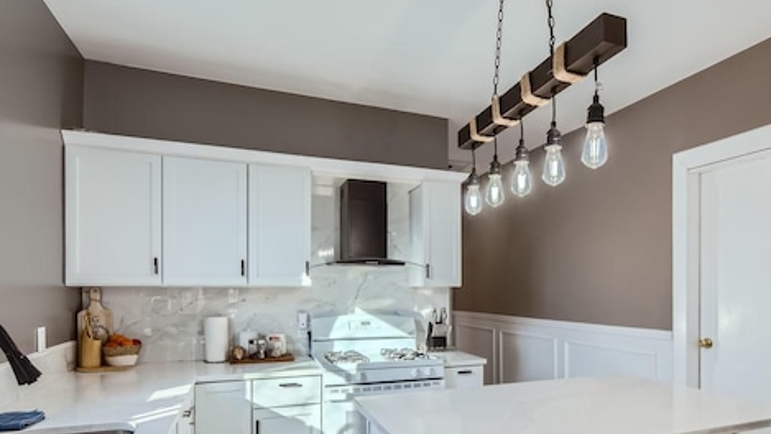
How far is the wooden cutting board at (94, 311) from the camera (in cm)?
279.3
